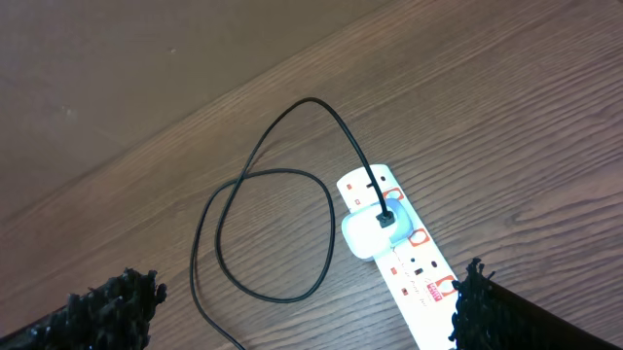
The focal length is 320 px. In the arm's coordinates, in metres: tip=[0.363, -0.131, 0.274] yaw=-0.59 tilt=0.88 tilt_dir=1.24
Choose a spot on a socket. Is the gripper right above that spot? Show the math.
Socket: at (412, 260)
Going straight down, the gripper lands at: (387, 304)
Error right in the picture ≈ 0.032 m
Error up in the picture ≈ 0.043 m
Picture right, in the arm's axes = (cos(yaw), sin(yaw)) = (cos(-0.59), sin(-0.59)) = (0.831, -0.556)
Picture up, in the arm's axes = (-sin(yaw), cos(yaw)) = (0.556, 0.831)
Move = error right * picture right + error up * picture up = 0.032 * (0.831, -0.556) + 0.043 * (0.556, 0.831) = (0.050, 0.018) m
Goal = tip + move = (0.363, -0.131) + (0.050, 0.018) = (0.413, -0.113) m
Distance to move = sqrt(0.050^2 + 0.018^2) = 0.053 m
Lined up (within 0.02 m)? 0.053 >= 0.02, so no
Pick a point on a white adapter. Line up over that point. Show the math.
White adapter: at (365, 231)
Going straight down, the gripper lands at: (387, 304)
Error right in the picture ≈ -0.012 m
Error up in the picture ≈ 0.069 m
Picture right, in the arm's axes = (cos(yaw), sin(yaw)) = (cos(-0.59), sin(-0.59)) = (0.831, -0.556)
Picture up, in the arm's axes = (-sin(yaw), cos(yaw)) = (0.556, 0.831)
Move = error right * picture right + error up * picture up = -0.012 * (0.831, -0.556) + 0.069 * (0.556, 0.831) = (0.028, 0.064) m
Goal = tip + move = (0.363, -0.131) + (0.028, 0.064) = (0.391, -0.067) m
Distance to move = sqrt(0.028^2 + 0.064^2) = 0.070 m
Lined up to begin with (within 0.02 m)? 0.070 >= 0.02, so no
